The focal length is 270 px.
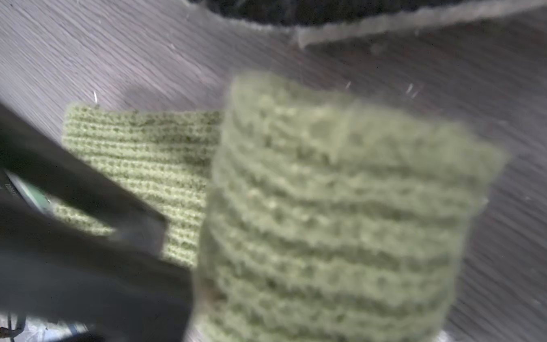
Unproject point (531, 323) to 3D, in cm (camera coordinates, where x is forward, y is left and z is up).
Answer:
(8.9, -8.4, -4.7)

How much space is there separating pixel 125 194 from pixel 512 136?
0.117 m

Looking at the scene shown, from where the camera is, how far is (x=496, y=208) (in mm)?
92

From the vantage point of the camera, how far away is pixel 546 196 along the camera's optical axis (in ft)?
0.283

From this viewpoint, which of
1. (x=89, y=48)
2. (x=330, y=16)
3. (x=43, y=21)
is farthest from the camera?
(x=43, y=21)

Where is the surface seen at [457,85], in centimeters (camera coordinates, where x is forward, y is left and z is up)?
(9.5, -6.0, 2.6)

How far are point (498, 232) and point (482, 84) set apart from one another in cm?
4.5

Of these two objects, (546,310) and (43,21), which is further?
(43,21)

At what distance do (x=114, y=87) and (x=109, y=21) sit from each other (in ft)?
0.120

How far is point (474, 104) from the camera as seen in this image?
93mm

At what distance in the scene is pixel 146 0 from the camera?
0.157 m

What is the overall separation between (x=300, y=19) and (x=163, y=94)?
0.099m

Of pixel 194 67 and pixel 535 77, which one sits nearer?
pixel 535 77

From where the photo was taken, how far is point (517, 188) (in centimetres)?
8.9

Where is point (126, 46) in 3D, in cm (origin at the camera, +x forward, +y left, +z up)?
(16.7, 8.9, 6.9)

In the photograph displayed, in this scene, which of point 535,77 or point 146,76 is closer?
point 535,77

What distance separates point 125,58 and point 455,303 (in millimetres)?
202

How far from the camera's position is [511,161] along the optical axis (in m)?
0.090

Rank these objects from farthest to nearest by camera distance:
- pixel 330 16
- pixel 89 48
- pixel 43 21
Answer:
pixel 43 21 → pixel 89 48 → pixel 330 16

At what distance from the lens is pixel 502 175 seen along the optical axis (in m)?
0.091

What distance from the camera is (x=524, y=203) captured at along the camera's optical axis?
3.49 inches

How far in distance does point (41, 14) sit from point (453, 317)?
0.310 metres

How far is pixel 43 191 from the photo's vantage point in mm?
64
